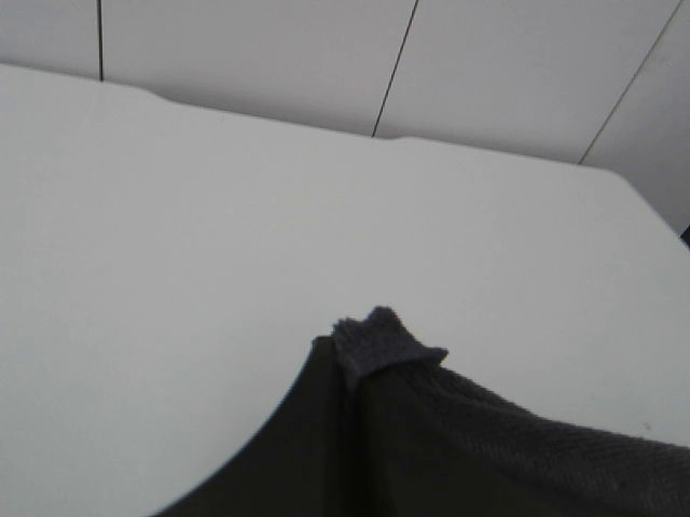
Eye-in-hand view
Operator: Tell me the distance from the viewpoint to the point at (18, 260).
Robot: roughly 15.5 inches
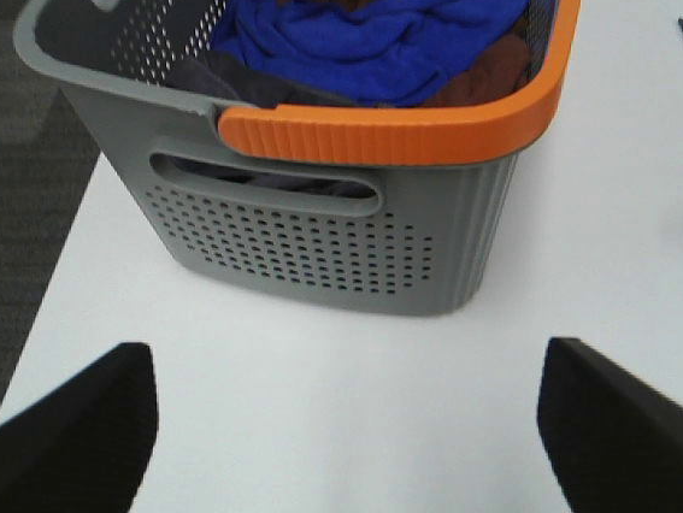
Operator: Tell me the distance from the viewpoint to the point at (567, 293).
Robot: roughly 16.0 inches
